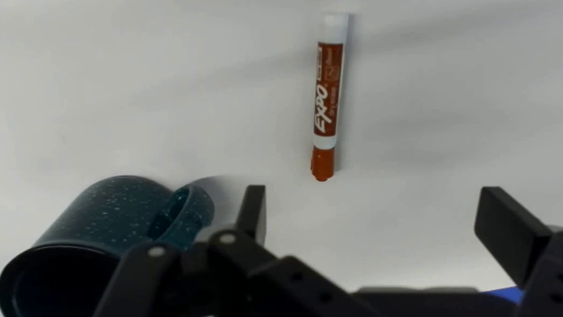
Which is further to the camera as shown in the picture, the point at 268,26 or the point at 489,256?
the point at 489,256

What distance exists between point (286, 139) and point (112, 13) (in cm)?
14.5

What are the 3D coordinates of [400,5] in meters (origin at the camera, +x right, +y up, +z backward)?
(0.078, 0.100, -0.257)

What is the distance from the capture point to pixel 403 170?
0.315m

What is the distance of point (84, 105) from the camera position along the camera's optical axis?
11.46 inches

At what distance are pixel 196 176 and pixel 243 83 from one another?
87 mm

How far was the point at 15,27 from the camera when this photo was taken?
0.266 metres

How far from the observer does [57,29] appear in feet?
0.874

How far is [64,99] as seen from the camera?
289mm

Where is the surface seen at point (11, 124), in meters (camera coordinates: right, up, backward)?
(-0.197, 0.025, -0.298)

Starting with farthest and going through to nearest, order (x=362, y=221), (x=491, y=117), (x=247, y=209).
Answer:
(x=362, y=221) > (x=491, y=117) > (x=247, y=209)

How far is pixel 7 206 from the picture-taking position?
0.332 metres

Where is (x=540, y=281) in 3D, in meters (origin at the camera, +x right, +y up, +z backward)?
(0.059, -0.028, -0.089)

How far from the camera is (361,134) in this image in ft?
0.985

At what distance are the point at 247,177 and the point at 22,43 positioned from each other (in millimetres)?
178

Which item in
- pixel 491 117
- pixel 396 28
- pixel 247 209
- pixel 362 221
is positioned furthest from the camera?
pixel 362 221

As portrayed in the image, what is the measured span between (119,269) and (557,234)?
0.125m

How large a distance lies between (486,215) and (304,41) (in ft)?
0.551

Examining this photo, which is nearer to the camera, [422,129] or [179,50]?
[179,50]

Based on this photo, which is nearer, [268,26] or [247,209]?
[247,209]

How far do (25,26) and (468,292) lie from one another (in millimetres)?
297

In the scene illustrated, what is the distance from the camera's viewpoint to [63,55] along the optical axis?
27.4 cm

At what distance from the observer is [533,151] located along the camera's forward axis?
0.306 meters
